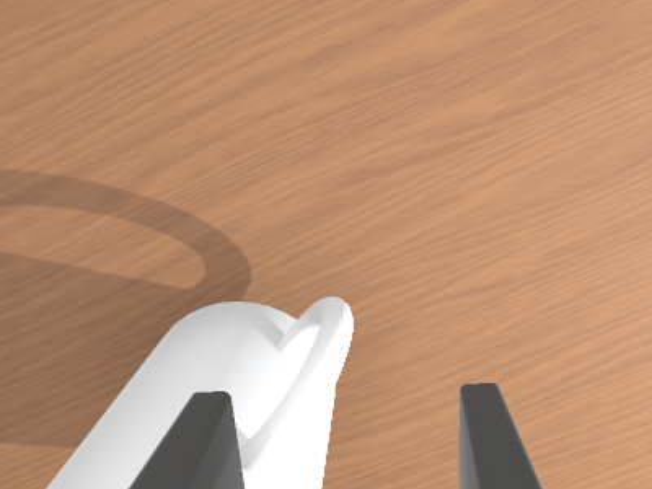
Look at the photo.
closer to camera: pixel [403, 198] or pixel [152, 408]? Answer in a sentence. Of the two, pixel [403, 198] and pixel [152, 408], the one nearest the camera is pixel [152, 408].
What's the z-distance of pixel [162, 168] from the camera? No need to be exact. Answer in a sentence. From the viewpoint of this photo, pixel [162, 168] is 9 inches away.
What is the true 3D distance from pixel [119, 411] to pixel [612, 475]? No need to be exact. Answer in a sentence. Measured point to point, pixel [119, 411] and pixel [612, 475] are 8 inches apart.
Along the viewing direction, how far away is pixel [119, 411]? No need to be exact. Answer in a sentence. The depth of pixel [119, 411] is 7 inches.
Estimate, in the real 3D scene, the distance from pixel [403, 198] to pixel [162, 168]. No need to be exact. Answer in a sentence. In the real scene, pixel [403, 198] and pixel [162, 168] are separated by 3 inches, point to point.
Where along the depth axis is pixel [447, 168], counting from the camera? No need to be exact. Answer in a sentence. The distance from the camera to pixel [447, 168] comes out to 9 inches.
